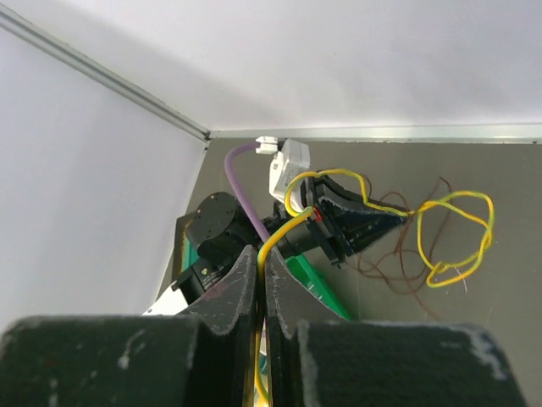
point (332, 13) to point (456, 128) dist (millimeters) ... 277
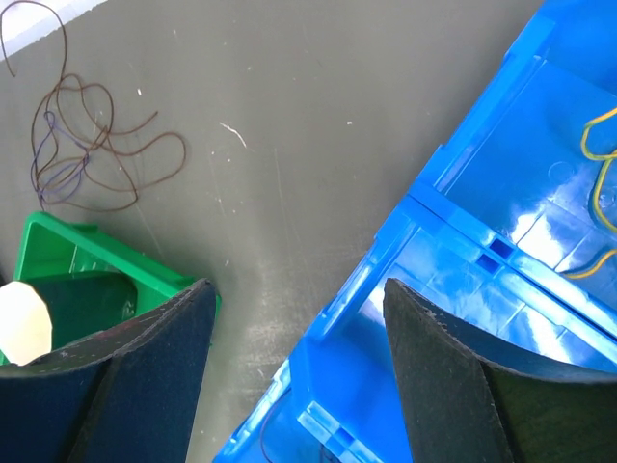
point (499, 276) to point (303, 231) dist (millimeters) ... 196
